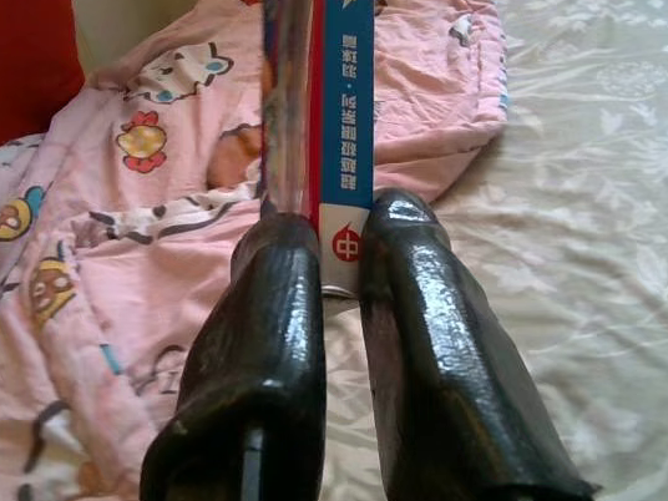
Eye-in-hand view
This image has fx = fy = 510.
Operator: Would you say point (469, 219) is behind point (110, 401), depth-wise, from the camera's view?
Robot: yes
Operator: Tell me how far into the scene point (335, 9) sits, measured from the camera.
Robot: 105 millimeters
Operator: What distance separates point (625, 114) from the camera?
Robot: 642 millimeters
